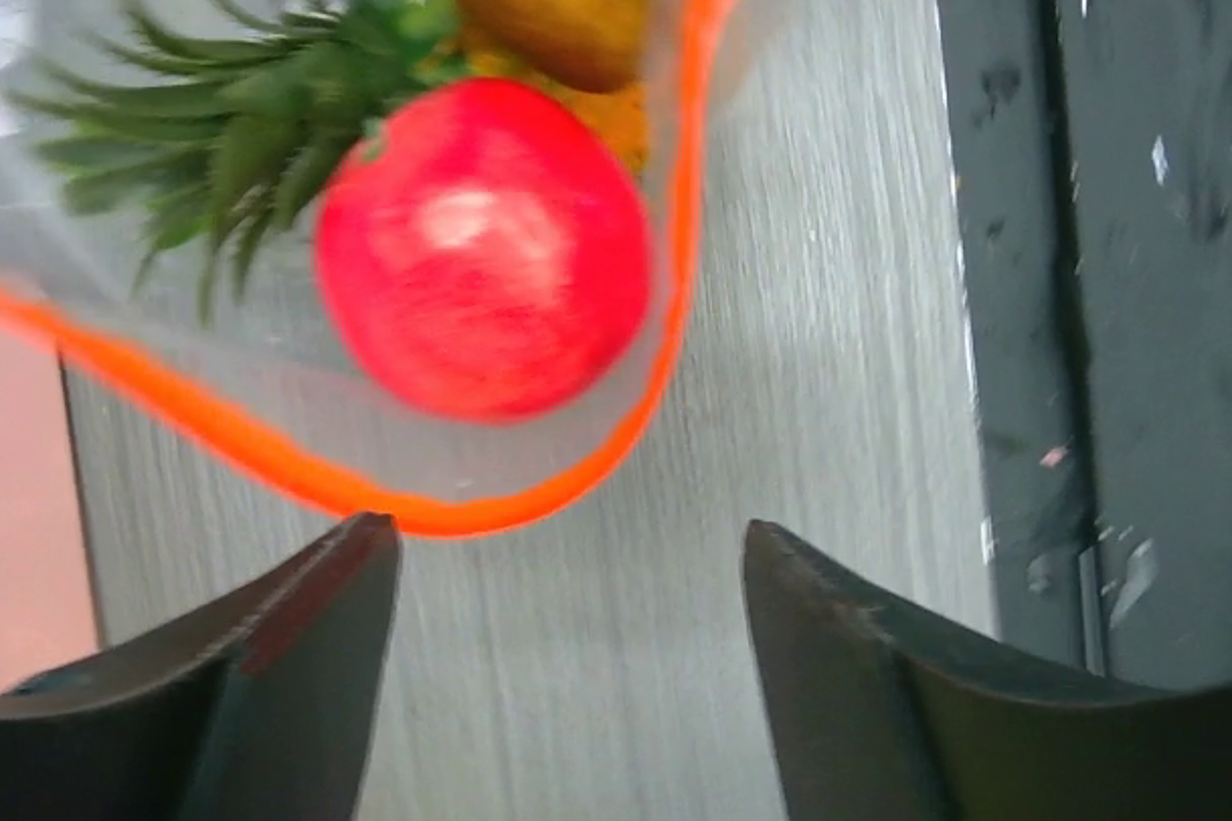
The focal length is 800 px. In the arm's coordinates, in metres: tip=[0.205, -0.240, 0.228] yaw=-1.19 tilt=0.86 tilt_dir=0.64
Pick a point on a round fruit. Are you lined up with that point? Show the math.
Round fruit: at (480, 251)
Where the gripper would land if lowered straight down: (707, 455)
Error right in the image ≈ -0.019 m
Error up in the image ≈ 0.054 m
Image right, in the arm's axes = (cos(yaw), sin(yaw)) = (cos(-1.19), sin(-1.19)) = (0.372, -0.928)
Image up, in the arm's axes = (-sin(yaw), cos(yaw)) = (0.928, 0.372)
Move = error right × image right + error up × image up = -0.019 × (0.372, -0.928) + 0.054 × (0.928, 0.372) = (0.043, 0.038) m
New position = tip + move = (0.205, -0.240) + (0.043, 0.038) = (0.248, -0.202) m
Distance to move = √(0.043² + 0.038²) = 0.057 m
Lined up (within 0.02 m)? 0.057 ≥ 0.02, so no
